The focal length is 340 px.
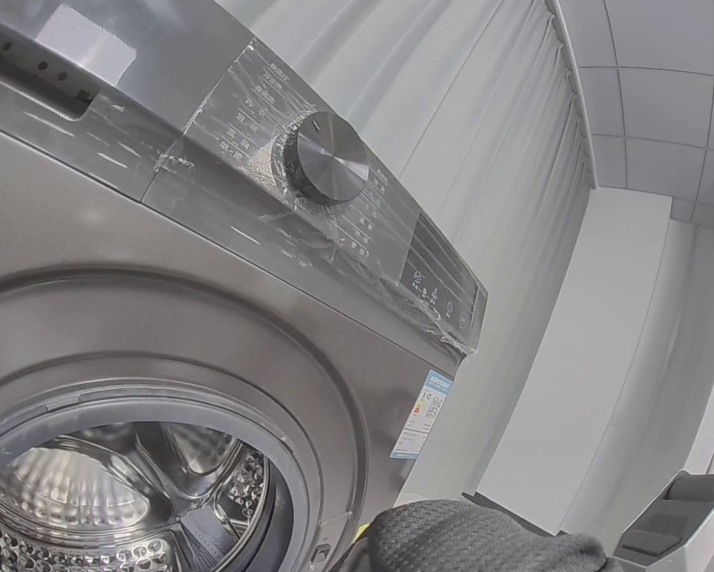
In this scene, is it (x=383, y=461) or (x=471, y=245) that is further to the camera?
(x=471, y=245)

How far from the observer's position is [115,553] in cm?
35.1

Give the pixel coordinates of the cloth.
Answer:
(478, 565)

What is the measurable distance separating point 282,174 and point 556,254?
2.42m

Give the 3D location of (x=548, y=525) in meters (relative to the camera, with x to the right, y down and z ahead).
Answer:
(1.348, 1.629, 1.719)

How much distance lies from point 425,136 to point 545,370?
1983 mm

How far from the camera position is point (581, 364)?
2087 mm

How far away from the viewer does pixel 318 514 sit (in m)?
0.29

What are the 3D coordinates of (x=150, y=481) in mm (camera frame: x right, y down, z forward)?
(-346, 297, 437)

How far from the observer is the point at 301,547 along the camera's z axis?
0.27 metres

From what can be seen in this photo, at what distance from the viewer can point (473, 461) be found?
6.329 ft

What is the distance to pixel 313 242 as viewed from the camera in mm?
226

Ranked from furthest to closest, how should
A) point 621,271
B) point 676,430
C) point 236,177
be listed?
point 621,271
point 676,430
point 236,177

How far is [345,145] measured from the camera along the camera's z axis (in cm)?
22.1

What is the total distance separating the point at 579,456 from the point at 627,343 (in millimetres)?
911

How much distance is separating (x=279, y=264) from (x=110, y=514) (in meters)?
0.52

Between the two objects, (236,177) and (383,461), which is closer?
(236,177)

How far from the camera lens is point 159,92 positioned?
0.15 metres
